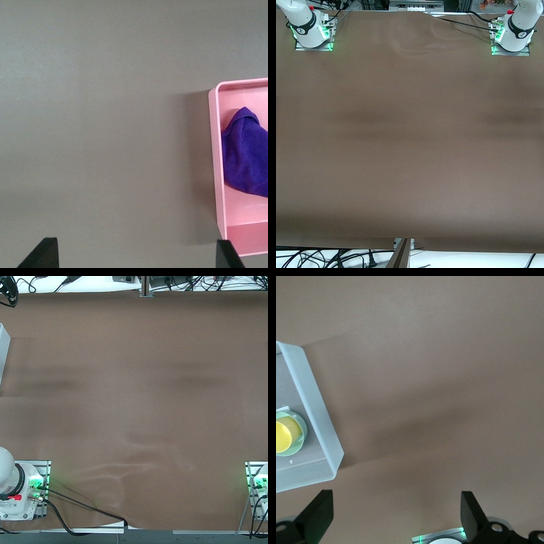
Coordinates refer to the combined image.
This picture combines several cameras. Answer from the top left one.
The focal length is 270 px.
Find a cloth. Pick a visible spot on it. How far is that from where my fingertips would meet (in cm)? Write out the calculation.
Where the fingertips would meet: at (140, 245), depth ≈ 16.4 cm
Cloth: at (257, 162), depth ≈ 53.8 cm
Ahead = object depth − fingertip depth = 53.8 − 16.4 = 37.4 cm
Right of the fingertips ≈ 21.0 cm
Down from the fingertips ≈ -2.9 cm
Straight-line distance = √(ahead² + right² + down²) = √(37.4² + 21.0² + (-2.9)²) = 43.0 cm
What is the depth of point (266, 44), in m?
0.53
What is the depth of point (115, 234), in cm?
59.5
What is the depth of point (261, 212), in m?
0.60
